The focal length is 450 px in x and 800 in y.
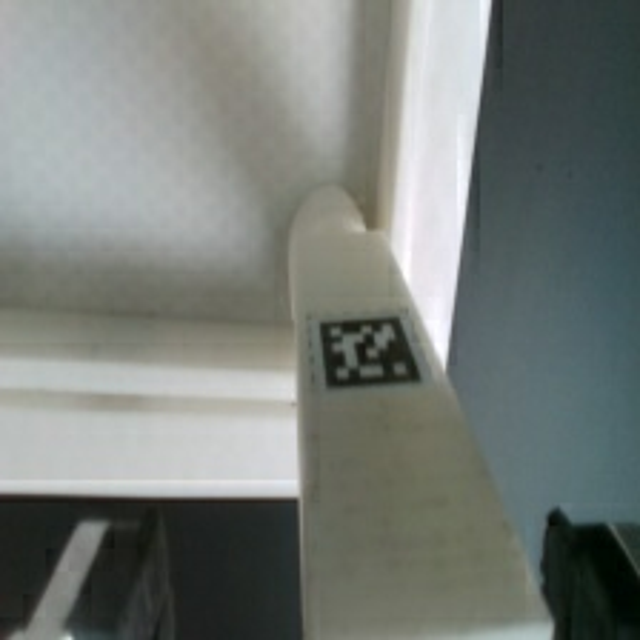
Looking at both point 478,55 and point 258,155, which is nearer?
point 478,55

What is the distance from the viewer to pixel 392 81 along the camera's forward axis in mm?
167

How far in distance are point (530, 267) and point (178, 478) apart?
0.524ft

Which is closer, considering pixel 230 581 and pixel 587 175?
pixel 587 175

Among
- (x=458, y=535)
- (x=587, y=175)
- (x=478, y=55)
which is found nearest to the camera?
(x=458, y=535)

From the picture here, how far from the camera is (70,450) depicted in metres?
0.17

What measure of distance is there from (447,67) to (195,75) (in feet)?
0.30

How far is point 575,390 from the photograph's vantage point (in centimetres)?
22.2

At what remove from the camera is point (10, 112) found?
165mm

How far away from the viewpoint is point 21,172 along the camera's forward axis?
0.556ft

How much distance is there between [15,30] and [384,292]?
14.0 cm

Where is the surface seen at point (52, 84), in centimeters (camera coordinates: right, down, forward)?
(-9.9, -4.7, 16.4)

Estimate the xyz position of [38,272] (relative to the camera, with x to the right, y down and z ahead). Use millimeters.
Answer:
(-113, -9, 178)

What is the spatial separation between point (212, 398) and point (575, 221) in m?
0.16

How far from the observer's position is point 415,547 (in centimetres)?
6.9

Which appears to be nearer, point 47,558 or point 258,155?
point 258,155

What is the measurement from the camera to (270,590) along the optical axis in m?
0.23

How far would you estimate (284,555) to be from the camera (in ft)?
0.73

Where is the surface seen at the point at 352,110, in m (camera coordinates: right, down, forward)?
(0.011, -0.046, 0.178)

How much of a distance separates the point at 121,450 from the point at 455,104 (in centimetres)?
14.1

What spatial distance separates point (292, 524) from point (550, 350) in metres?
0.13

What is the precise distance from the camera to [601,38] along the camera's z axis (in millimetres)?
186

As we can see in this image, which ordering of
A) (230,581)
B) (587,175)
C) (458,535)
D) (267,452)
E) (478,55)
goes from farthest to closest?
(230,581) > (587,175) > (267,452) > (478,55) > (458,535)
